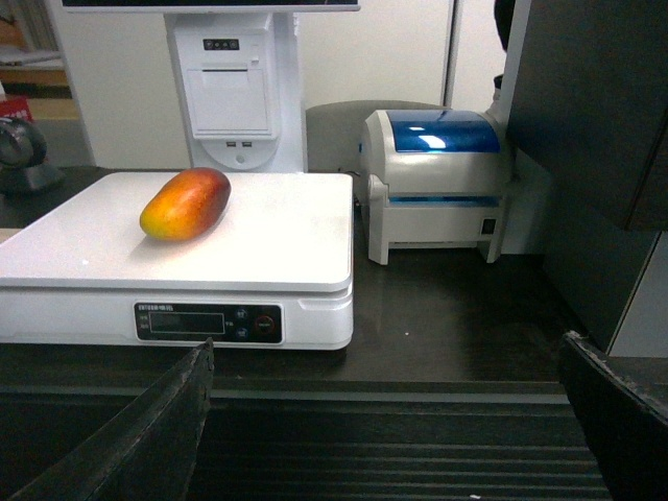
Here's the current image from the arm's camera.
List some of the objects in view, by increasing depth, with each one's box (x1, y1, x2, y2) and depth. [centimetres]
1. dark gray cabinet: [508, 0, 668, 231]; 32.1 cm
2. orange mango: [140, 167, 232, 241]; 40.5 cm
3. white digital scale: [0, 172, 353, 350]; 47.5 cm
4. white receipt printer: [360, 110, 511, 264]; 49.5 cm

